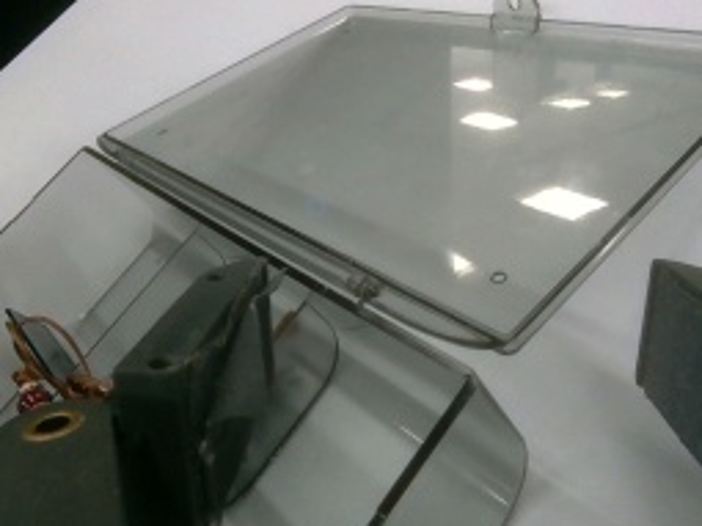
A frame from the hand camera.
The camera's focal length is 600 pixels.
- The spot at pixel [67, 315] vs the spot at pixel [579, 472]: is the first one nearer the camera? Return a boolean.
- false
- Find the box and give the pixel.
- [370, 477]
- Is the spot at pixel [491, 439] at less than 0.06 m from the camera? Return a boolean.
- false
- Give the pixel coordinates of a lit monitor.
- lit monitor not found
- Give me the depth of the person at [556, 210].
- not in frame
